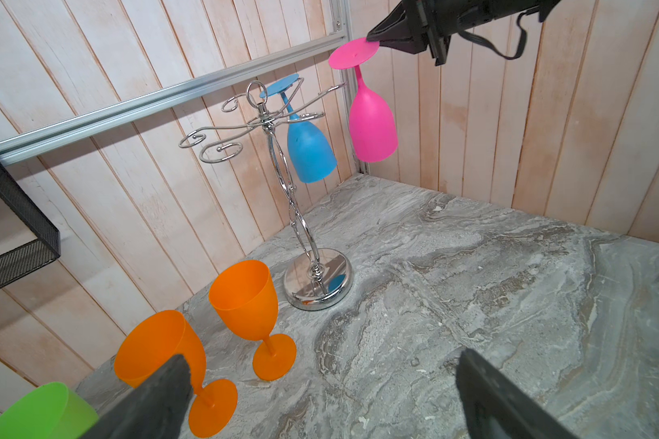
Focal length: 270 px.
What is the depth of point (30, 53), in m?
0.403
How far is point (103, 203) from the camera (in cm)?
50.0
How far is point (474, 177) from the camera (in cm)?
71.0
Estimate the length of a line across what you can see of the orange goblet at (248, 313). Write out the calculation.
Actual size ≈ 18.6 cm
Edges: (232, 265), (272, 380)
Size in the image = √((272 − 232)² + (380 − 265)²) = 122 px
